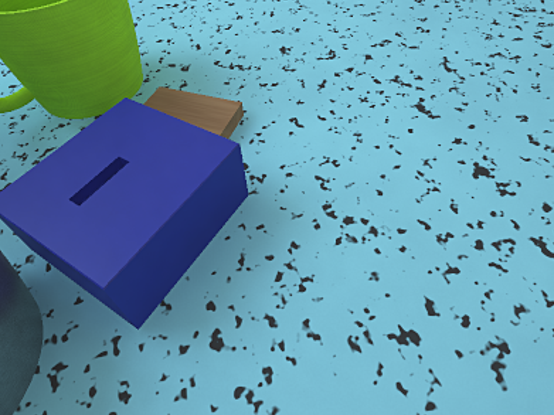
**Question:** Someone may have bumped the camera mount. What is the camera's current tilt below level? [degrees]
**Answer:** 53°

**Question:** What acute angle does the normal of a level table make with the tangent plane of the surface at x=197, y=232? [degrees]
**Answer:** 0°

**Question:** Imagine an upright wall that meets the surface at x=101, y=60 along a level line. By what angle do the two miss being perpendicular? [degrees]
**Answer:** 84°

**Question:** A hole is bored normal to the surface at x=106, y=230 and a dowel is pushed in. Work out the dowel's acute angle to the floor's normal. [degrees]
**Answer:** 0°

